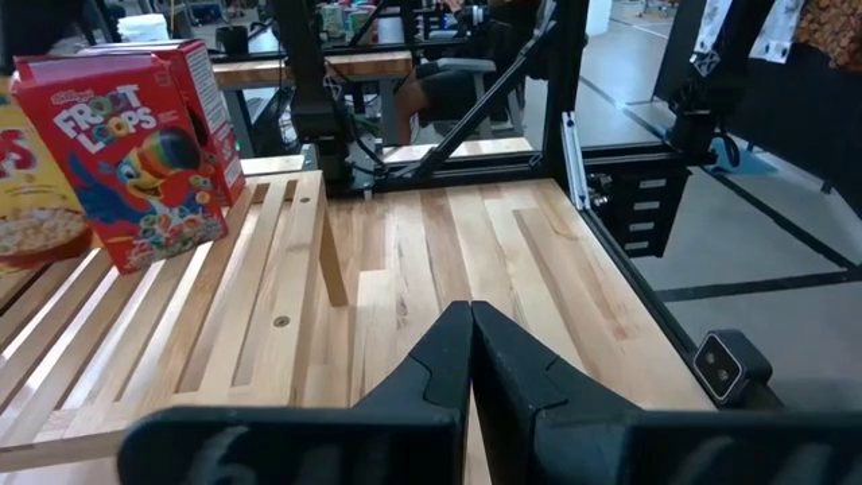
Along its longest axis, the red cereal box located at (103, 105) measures 12.4 cm.
